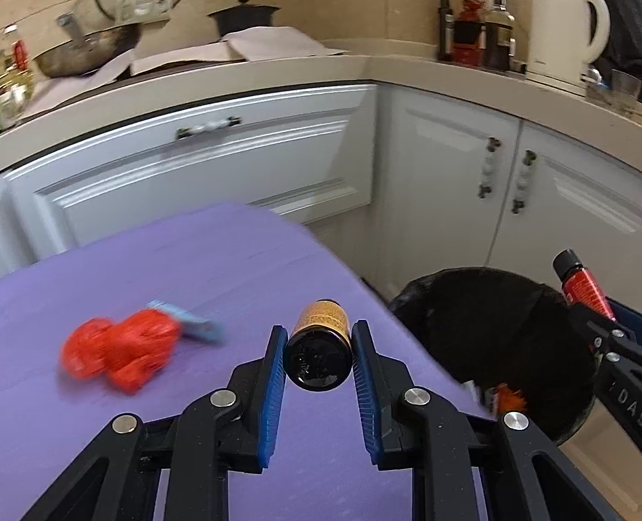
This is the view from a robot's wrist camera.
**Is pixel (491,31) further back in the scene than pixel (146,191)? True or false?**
true

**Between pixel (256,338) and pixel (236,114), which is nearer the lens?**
pixel (256,338)

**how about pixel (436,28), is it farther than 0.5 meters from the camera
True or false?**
true

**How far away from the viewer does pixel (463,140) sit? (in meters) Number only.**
0.567

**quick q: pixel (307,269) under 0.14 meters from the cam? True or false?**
false

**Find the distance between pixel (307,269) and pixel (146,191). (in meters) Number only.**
0.395

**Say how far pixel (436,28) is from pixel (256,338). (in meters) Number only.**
1.010

